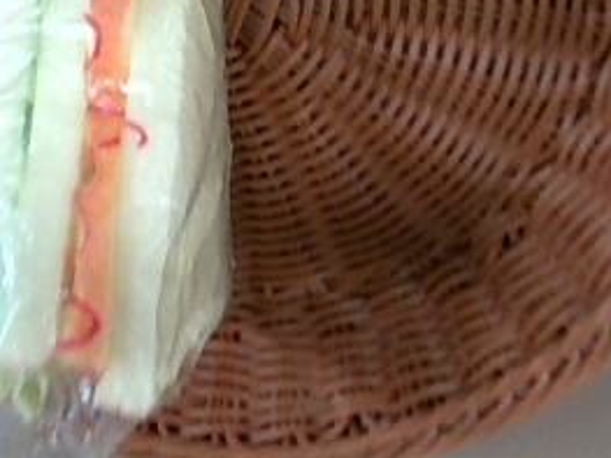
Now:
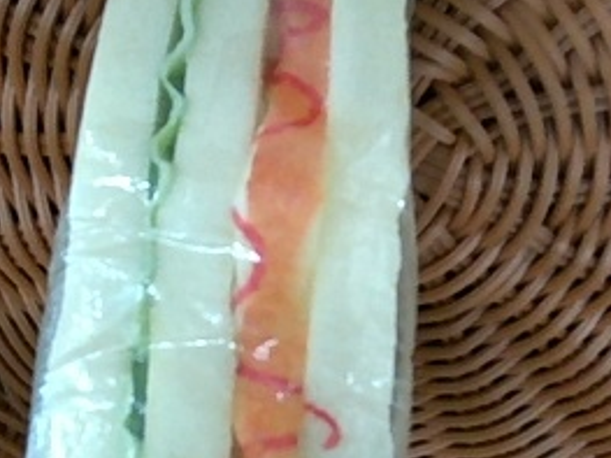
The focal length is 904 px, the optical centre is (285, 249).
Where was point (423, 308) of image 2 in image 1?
[277, 99]
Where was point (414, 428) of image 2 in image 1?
[293, 200]
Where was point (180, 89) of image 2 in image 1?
out of view
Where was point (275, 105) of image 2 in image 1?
out of view
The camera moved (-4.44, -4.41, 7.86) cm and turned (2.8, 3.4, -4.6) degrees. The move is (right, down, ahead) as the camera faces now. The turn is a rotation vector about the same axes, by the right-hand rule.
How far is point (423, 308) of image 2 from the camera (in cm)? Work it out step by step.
Same point in image 1: (277, 99)
Lens distortion: small
Without the rotation = (277, 99) rotated by (-2.8, -3.4, 4.6) degrees = (234, 141)
Parallax in x = 234 - 423 = -189 px
Pixels from centre = 234 - 285 = -51 px
Depth = (focal length × move right - pixels from centre × move ahead) / parallax = (904 × (-4.44) - (-51) × 7.86) / (-189) = (-4013.76 - (-400.86)) / (-189) = -3612.9 / (-189) = 19.1 cm
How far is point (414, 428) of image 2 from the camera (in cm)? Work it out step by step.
Same point in image 1: (293, 200)
Lens distortion: small
Without the rotation = (293, 200) rotated by (-2.8, -3.4, 4.6) degrees = (242, 243)
Parallax in y = 243 - 428 = -185 px
Pixels from centre = 243 - 249 = -6 px
Depth = (focal length × move down - pixels from centre × move ahead) / parallax = (904 × (-4.41) - (-6) × 7.86) / (-185) = (-3986.64 - (-47.16)) / (-185) = -3939.48 / (-185) = 21.3 cm
